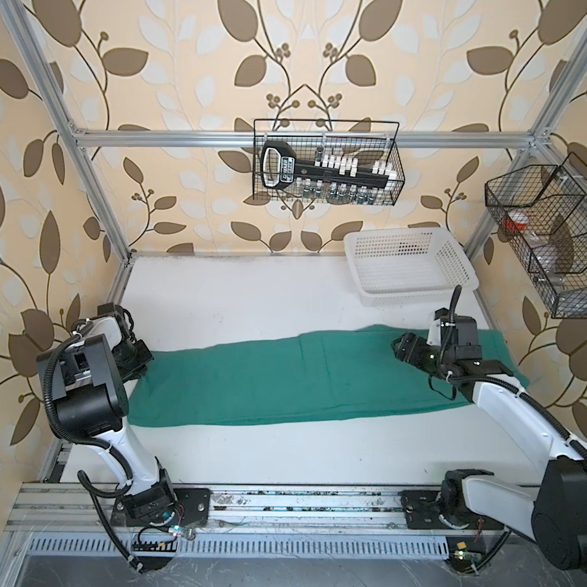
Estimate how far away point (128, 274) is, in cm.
119.2
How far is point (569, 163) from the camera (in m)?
0.841
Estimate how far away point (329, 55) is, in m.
0.803
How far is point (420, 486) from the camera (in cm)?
78.7
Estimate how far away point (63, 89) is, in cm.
86.1
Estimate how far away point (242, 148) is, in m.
0.970
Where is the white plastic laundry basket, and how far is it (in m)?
(418, 265), 1.198 m
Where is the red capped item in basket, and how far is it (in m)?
(516, 218), 0.890 m
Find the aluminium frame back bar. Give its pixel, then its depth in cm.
(84, 139), 92.7 cm
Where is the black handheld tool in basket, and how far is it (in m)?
(281, 167), 0.862 m
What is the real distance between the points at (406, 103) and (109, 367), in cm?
87.5
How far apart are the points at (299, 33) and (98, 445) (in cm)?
86.8
